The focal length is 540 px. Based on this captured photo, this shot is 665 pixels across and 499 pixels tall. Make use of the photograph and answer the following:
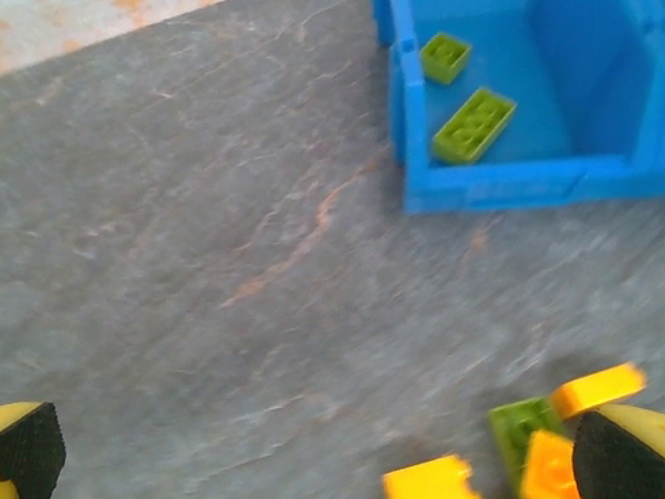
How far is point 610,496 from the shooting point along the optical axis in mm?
87

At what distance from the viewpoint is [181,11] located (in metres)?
0.52

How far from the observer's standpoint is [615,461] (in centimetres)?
8.6

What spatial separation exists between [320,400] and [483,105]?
24.9 centimetres

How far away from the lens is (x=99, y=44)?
0.50 m

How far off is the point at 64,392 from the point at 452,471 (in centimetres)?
24.6

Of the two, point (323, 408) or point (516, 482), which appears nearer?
point (516, 482)

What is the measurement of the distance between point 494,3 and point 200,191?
31.4 cm

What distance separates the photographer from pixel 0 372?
35.2 cm

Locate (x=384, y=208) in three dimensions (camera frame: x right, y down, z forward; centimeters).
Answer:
(3.9, -3.1, 39.9)

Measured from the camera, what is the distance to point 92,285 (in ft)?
1.25

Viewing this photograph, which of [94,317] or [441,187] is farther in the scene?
[94,317]

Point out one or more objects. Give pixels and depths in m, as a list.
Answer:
- orange lego (430, 496): 0.279 m

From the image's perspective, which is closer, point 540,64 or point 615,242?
point 615,242

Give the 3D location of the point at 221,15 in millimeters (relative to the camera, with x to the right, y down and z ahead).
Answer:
(-109, -230, 512)

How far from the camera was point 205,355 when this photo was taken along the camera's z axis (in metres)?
0.35

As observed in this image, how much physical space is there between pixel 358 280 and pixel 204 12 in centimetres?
32.7

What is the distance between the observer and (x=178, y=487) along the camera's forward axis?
315mm
